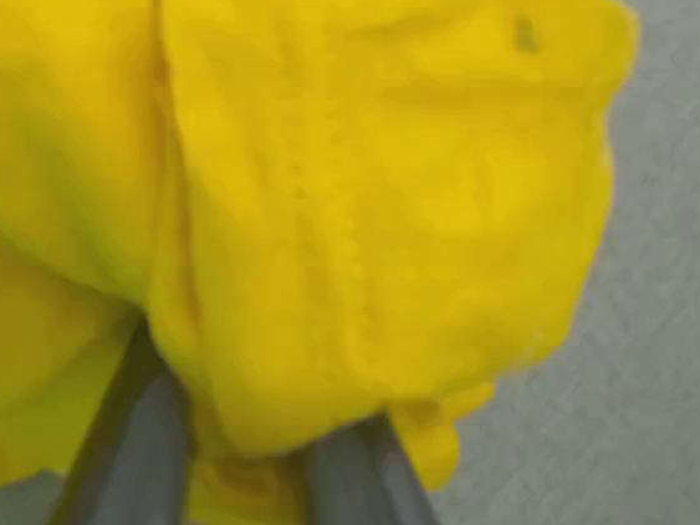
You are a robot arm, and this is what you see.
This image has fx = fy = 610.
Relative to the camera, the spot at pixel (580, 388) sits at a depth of 190mm.
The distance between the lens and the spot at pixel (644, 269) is 205mm.
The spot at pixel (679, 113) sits 222mm from the camera.
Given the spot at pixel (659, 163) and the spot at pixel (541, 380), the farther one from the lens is the spot at pixel (659, 163).
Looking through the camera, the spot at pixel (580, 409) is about 189mm away.
